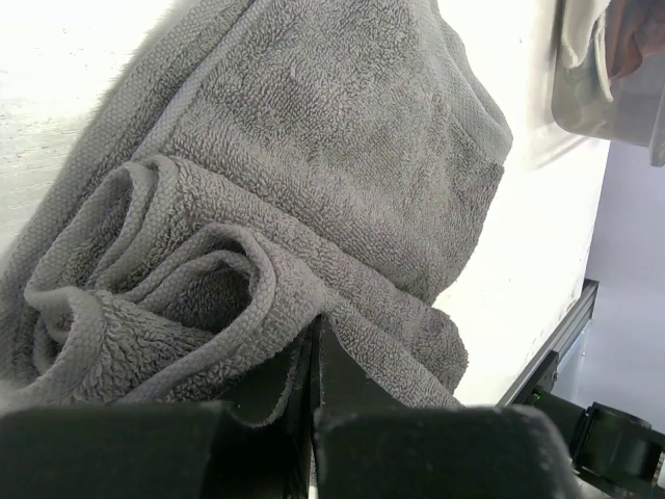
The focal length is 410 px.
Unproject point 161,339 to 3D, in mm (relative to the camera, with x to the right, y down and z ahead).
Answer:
(-47, 23, 107)

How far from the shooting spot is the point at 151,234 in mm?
111

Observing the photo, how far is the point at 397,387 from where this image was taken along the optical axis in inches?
6.11

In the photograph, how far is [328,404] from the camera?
0.072 metres

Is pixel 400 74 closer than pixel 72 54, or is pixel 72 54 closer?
pixel 72 54

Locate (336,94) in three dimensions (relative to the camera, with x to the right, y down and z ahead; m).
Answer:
(-0.001, -0.063, 0.161)

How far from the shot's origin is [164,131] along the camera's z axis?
12.2 centimetres

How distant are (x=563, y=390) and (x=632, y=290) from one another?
0.208 metres

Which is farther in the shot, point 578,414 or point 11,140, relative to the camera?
point 578,414

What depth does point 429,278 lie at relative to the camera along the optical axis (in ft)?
0.689

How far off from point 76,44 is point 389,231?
0.424 feet

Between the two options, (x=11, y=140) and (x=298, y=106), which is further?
(x=298, y=106)

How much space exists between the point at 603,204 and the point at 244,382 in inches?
28.11

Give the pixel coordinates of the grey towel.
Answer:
(313, 156)

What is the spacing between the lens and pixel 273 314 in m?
0.112

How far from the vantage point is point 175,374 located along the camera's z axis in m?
0.099

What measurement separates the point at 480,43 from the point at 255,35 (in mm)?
176

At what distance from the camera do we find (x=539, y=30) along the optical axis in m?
0.309
